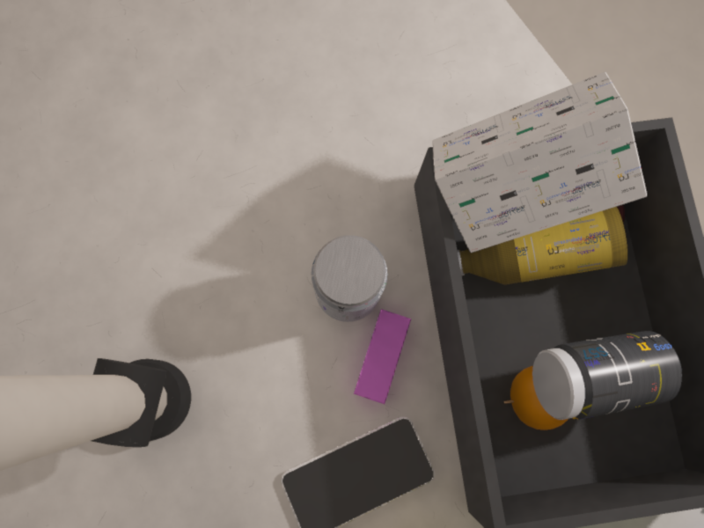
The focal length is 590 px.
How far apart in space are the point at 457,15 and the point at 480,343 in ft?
1.397

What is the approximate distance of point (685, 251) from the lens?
0.612 metres

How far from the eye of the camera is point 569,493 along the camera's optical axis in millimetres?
626

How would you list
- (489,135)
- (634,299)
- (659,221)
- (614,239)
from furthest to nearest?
(634,299) > (659,221) > (614,239) > (489,135)

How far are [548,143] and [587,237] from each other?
14.8 centimetres

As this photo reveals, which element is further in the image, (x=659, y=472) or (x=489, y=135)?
(x=659, y=472)

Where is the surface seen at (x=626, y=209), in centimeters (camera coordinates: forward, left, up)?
(71.8, -33.2, 6.6)

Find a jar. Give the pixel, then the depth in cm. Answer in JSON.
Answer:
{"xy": [606, 375], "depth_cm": 54.9}

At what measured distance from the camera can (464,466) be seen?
2.106 ft

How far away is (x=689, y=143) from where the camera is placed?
5.211 ft

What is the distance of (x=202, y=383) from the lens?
0.674m

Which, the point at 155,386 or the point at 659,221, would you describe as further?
the point at 659,221

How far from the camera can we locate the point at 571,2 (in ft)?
5.462

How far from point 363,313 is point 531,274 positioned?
0.608ft

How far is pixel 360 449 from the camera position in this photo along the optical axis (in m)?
0.656

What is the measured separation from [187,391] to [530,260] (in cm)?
39.9

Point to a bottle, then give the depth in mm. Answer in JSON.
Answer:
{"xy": [553, 251], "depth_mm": 622}

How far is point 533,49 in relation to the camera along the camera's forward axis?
2.514 ft

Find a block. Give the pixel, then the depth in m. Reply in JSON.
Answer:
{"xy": [382, 356], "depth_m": 0.663}

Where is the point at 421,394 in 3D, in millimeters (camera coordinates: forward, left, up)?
(677, -79, -149)
